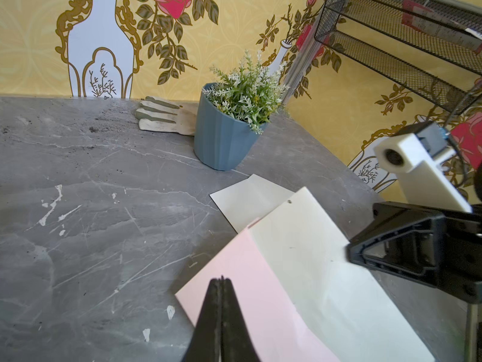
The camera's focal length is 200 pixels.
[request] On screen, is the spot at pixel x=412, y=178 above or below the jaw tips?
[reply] above
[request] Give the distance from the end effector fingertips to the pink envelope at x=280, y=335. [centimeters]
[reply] 15.7
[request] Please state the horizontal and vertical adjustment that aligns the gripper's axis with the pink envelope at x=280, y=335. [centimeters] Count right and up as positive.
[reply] [6.3, -13.5]
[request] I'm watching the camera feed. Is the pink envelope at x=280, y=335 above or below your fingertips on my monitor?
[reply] below
